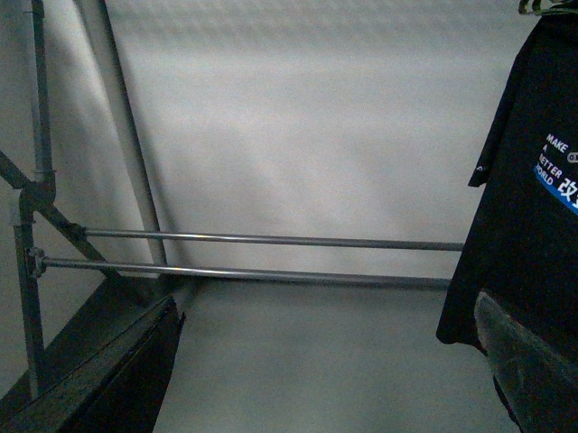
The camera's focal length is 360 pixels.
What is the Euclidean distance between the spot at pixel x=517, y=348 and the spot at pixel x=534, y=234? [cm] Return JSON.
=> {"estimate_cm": 69.3}
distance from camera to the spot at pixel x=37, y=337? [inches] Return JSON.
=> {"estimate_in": 42.0}
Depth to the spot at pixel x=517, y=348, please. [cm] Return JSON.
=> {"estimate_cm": 8.1}
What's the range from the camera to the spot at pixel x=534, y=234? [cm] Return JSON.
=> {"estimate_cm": 65.1}
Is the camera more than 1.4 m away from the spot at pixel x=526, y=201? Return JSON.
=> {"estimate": false}
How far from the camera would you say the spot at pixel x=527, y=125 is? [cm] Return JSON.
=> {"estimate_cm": 63.1}
